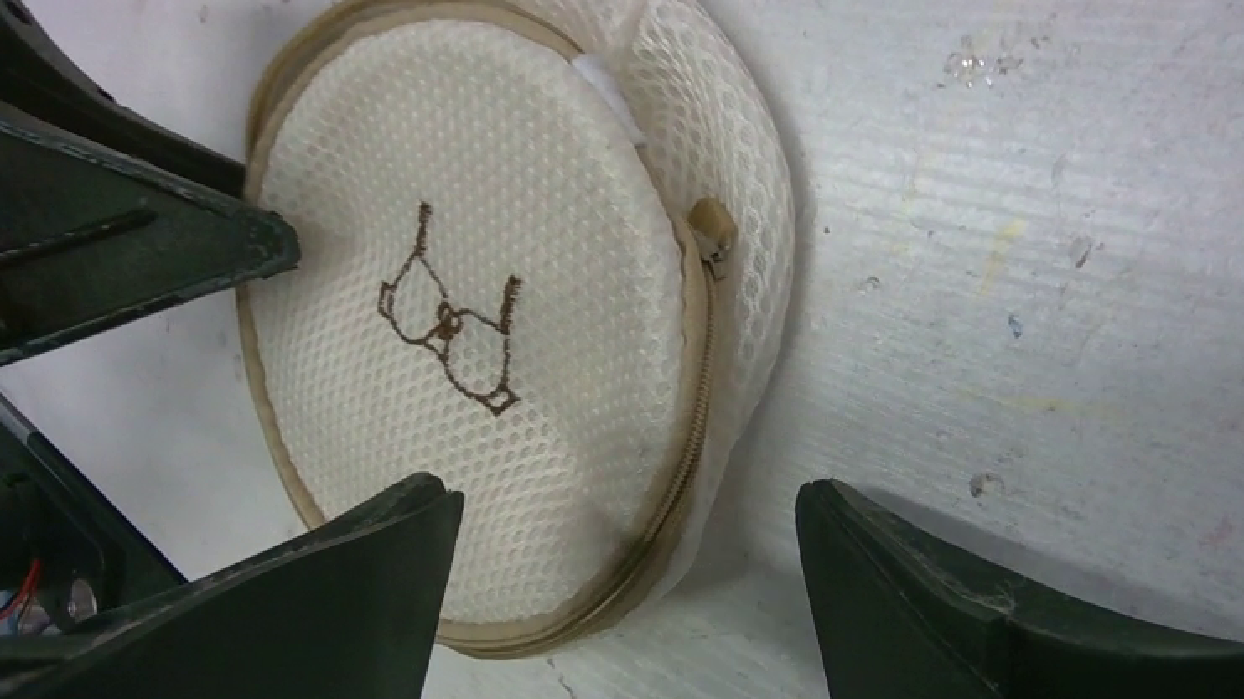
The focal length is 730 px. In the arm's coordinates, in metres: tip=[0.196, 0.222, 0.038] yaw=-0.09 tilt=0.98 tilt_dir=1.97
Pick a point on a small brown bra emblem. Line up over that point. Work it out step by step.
Small brown bra emblem: at (448, 319)
Where the gripper would land: (648, 484)
Offset right in the picture ≈ -0.062 m
Offset up in the picture ≈ 0.038 m
Picture right, in the arm's axes = (cos(yaw), sin(yaw)) = (cos(-0.09), sin(-0.09)) = (0.996, -0.090)
Picture up, in the arm's axes = (-sin(yaw), cos(yaw)) = (0.090, 0.996)
Move = offset right · picture right + offset up · picture up = -0.062 · (0.996, -0.090) + 0.038 · (0.090, 0.996) = (-0.058, 0.043) m
Goal = tip + move = (0.196, 0.222) + (-0.058, 0.043) = (0.138, 0.265) m
Distance to move = √((-0.058)² + 0.043²) = 0.072 m
Lined up before moving (within 0.02 m)? 0.072 ≥ 0.02, so no
